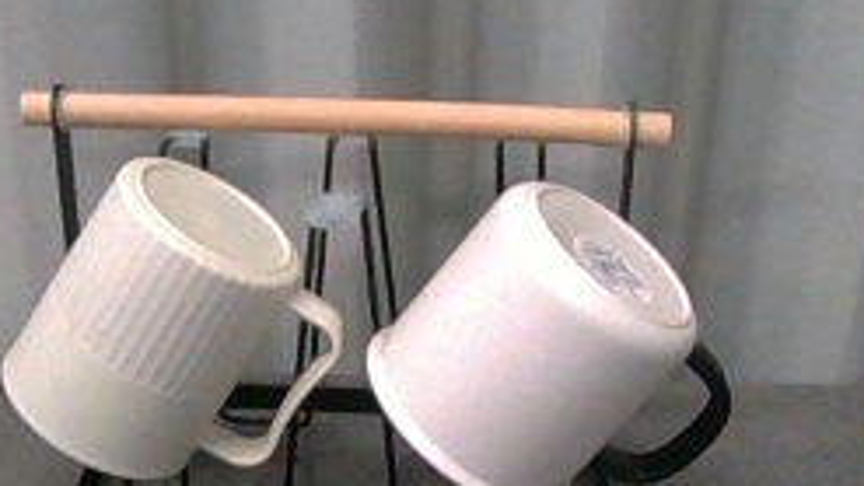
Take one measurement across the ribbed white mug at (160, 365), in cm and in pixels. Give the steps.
Physical size ≈ 11.6 cm
Edge pixels: (92, 468), (263, 212)
Apparent size = √((263 − 92)² + (468 − 212)²) = 308 px
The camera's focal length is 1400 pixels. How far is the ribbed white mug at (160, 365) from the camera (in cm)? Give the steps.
Distance = focal length × physical size / apparent size = 1400 × 11.6 / 308 = 52.7 cm
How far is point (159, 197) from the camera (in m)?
0.500
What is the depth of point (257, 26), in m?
0.639
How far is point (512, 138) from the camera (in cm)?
53.1
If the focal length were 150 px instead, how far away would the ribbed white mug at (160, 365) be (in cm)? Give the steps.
Distance = focal length × physical size / apparent size = 150 × 11.6 / 308 = 5.6 cm
